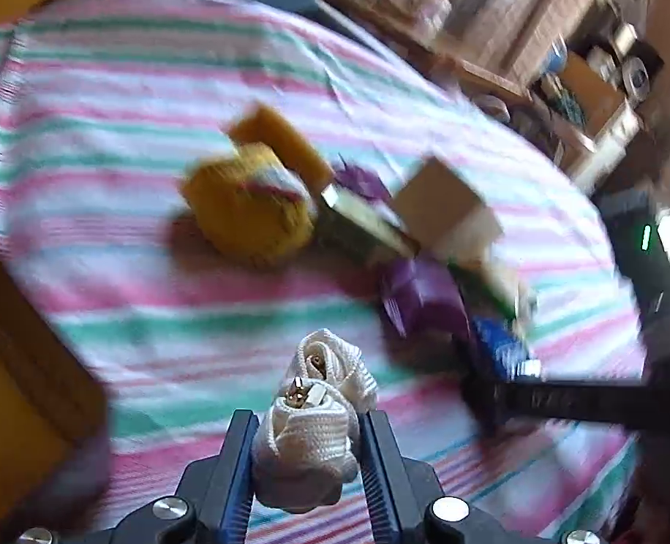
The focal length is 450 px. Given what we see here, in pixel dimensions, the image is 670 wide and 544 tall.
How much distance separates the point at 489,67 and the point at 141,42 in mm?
1581

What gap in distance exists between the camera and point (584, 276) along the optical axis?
50.4 centimetres

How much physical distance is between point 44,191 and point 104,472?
18.0cm

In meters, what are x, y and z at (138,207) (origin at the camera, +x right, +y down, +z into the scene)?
(-0.117, -0.040, 0.251)

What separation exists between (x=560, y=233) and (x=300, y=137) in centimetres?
44.1

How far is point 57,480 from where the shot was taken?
0.308 feet

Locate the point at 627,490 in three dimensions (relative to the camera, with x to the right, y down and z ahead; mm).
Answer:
(235, 166, 270)

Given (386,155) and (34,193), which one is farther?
(386,155)

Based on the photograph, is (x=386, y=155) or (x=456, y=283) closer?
(x=456, y=283)

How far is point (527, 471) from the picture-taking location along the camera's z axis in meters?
0.240

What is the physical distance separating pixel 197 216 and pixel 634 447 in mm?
393

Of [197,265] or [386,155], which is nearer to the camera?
[197,265]

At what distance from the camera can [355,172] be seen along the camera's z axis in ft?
1.059

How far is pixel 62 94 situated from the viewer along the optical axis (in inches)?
11.69

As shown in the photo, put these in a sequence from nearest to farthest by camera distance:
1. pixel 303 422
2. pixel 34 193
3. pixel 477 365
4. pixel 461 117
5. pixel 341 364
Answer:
pixel 303 422 < pixel 341 364 < pixel 34 193 < pixel 477 365 < pixel 461 117

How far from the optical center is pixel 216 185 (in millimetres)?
236

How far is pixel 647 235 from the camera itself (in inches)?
6.50

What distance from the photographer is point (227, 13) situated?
438 mm

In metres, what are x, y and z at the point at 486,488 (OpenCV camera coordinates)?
(0.086, 0.118, 0.218)

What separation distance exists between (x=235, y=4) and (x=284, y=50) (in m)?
0.089

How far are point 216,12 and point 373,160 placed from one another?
0.249 metres

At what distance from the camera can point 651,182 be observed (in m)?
2.373

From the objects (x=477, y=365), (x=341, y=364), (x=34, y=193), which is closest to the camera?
(x=341, y=364)
